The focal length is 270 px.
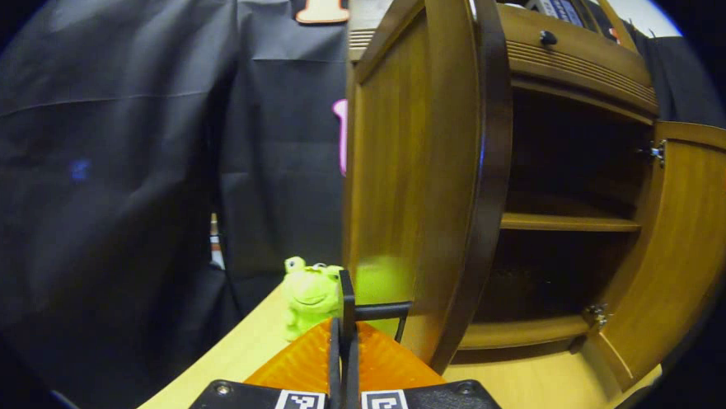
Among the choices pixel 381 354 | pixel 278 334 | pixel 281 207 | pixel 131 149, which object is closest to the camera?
pixel 381 354

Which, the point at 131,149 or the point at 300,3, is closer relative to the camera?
the point at 131,149

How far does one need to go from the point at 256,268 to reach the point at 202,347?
33.5cm

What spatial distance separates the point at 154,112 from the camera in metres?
0.36

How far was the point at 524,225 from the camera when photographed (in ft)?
1.02

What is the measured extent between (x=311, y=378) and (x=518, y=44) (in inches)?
16.62

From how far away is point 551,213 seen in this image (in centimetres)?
36.1

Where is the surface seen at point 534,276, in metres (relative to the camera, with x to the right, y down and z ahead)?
(0.494, 0.235, 0.616)

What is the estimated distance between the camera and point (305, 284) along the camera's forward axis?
1.589 ft

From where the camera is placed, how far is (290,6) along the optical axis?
1.990 feet

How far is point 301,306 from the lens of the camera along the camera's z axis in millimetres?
477

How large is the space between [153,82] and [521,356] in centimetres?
102.1

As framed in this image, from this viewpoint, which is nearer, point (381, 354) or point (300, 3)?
point (381, 354)

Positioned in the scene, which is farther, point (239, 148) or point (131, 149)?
point (239, 148)

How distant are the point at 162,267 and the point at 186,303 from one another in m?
0.17

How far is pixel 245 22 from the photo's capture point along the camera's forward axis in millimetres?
552

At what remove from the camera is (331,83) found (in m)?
0.64

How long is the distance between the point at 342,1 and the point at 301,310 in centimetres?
99.3

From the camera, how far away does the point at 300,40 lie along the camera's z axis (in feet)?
2.03

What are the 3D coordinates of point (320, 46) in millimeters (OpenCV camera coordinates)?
(-115, -510, 620)

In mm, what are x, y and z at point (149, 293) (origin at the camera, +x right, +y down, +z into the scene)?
(-456, 226, 400)

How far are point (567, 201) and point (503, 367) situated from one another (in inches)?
17.44

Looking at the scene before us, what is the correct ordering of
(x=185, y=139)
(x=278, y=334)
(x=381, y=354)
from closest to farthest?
(x=381, y=354)
(x=185, y=139)
(x=278, y=334)
